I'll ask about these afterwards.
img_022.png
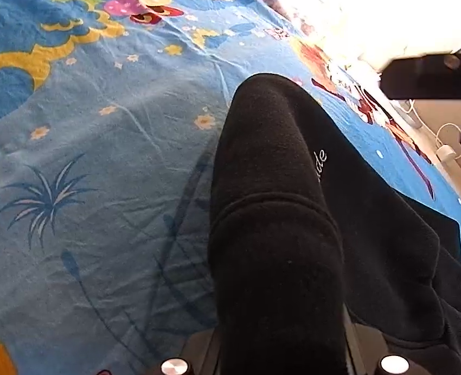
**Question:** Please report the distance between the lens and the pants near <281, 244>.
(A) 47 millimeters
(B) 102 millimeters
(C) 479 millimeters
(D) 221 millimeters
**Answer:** (B) 102 millimeters

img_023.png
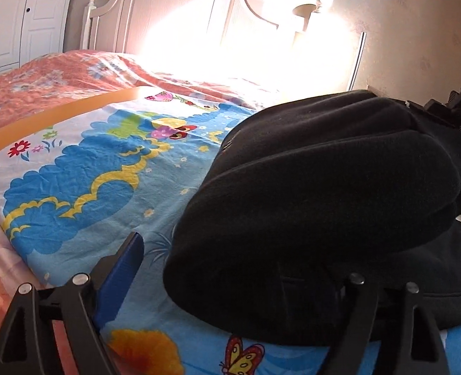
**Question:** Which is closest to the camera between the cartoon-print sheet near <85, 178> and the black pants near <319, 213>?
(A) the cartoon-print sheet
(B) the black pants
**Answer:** (B) the black pants

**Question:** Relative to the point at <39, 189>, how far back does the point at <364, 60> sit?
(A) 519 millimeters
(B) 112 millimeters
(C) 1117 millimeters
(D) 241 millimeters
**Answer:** (A) 519 millimeters

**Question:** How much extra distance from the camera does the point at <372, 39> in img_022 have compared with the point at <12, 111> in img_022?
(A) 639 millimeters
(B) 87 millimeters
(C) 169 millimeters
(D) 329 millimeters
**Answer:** (A) 639 millimeters

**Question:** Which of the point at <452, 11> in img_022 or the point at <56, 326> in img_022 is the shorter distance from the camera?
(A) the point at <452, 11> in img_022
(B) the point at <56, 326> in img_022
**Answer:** (B) the point at <56, 326> in img_022

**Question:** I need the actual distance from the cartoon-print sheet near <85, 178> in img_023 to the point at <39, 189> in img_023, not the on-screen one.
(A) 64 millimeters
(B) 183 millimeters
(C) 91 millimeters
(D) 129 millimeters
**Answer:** (A) 64 millimeters

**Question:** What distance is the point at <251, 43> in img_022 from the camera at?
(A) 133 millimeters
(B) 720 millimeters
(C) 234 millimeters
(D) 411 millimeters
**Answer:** (D) 411 millimeters

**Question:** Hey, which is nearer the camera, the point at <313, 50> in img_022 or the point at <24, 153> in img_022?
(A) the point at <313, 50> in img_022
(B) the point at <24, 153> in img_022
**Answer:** (B) the point at <24, 153> in img_022

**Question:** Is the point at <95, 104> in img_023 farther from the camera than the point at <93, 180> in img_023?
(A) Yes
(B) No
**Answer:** (A) Yes

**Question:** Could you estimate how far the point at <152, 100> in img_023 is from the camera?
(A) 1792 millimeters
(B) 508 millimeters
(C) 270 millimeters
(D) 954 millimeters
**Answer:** (B) 508 millimeters

